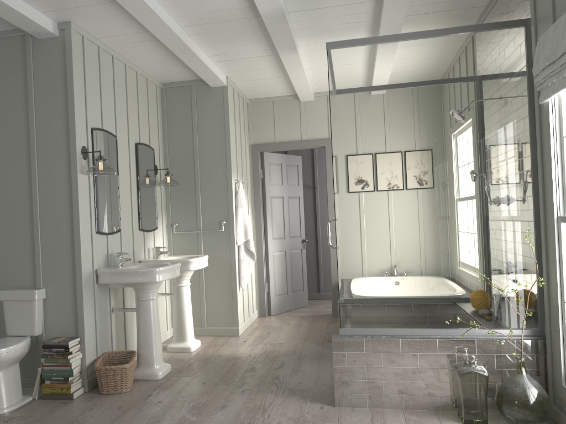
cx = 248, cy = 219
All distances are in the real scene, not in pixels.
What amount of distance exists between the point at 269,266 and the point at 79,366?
3.05 meters

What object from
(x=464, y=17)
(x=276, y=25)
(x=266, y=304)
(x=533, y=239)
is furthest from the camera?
(x=266, y=304)

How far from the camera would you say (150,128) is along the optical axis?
16.5 feet

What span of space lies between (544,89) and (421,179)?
0.81 metres

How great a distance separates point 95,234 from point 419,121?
253 cm

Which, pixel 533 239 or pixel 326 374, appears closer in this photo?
pixel 533 239

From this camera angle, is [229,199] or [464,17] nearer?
[464,17]

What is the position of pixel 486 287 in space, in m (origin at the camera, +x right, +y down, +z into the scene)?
(1.45, 0.41, 2.99)

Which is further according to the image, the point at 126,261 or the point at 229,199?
the point at 229,199

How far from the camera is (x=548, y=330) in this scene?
9.26 feet

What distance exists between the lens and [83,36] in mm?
3825

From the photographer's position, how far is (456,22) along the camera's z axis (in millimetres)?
4019

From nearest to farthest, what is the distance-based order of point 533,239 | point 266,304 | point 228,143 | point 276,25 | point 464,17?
point 533,239 < point 276,25 < point 464,17 < point 228,143 < point 266,304

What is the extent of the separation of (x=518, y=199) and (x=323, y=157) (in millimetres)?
4493

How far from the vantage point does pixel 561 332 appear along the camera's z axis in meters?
2.65

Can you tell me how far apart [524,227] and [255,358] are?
8.04 ft

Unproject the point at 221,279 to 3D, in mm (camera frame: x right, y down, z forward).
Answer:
(-296, 647, 5264)

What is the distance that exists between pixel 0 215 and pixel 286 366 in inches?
102

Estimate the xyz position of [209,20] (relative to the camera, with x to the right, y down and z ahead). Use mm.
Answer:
(-303, -1534, 3753)

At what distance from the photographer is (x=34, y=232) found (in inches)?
147

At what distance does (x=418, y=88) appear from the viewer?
121 inches

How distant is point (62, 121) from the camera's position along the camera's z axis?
3.69 m

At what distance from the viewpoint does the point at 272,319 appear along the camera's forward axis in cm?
599
